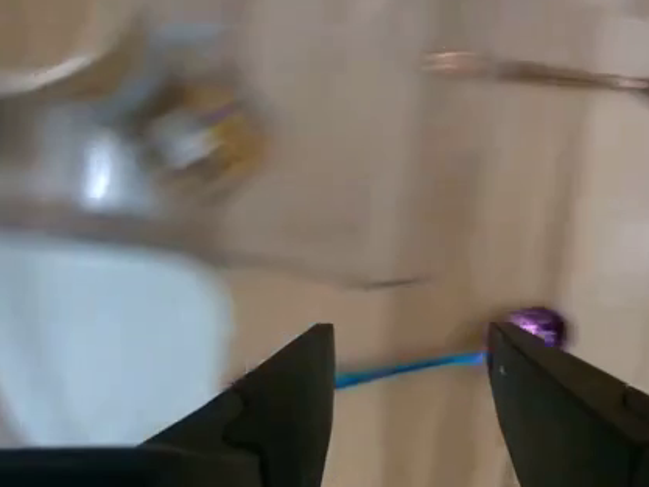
(1) Give me the depth of pixel (506, 260). (Unit: cm) Say it as you would aloud.
Solution: twenty-nine centimetres
(2) Roughly how far is pixel (262, 17) from pixel (335, 173) in the actual scene, in cm? Say it as you would aloud.
Solution: eight centimetres
(3) How far is pixel (87, 170) from where the picture was taken, in cm? Say it as you would aloud.
Solution: twenty-five centimetres
(4) Checking: how far is pixel (430, 184) from my camera right now, in cm? Say it as you would aloud.
Solution: twenty-eight centimetres
(5) Checking: how far is pixel (36, 310) from my camera right now, in cm? Say it as you would aloud.
Solution: twenty-five centimetres
(6) Judging from the image, how far is pixel (506, 260) from pixel (430, 184), in cm? Say it as you would aloud.
Solution: seven centimetres
(7) Looking at this photo, what's the depth of pixel (335, 173), in cm? Say it as you would aloud.
Solution: twenty-seven centimetres
(8) Say the depth of pixel (262, 17). (Unit: cm) Say it as you would aloud.
Solution: twenty-six centimetres
